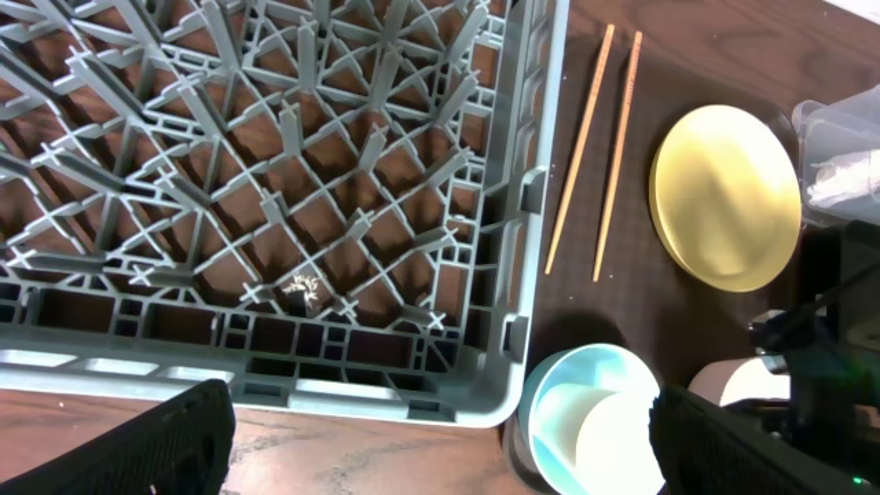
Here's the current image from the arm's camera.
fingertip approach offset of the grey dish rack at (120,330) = 16.3 cm.
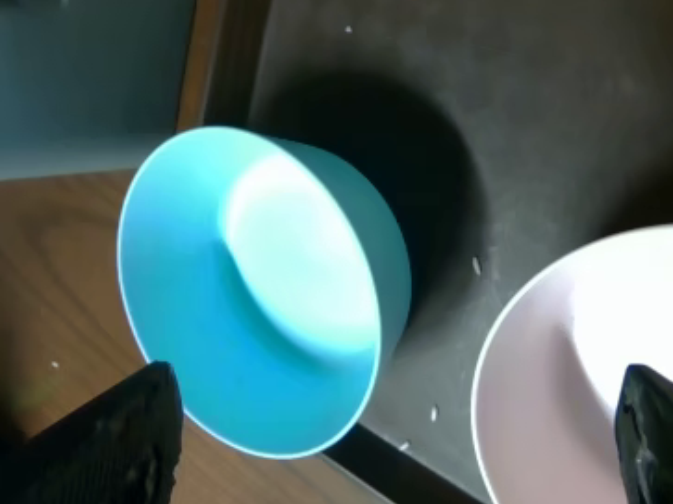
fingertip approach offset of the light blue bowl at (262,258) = 15.3 cm.
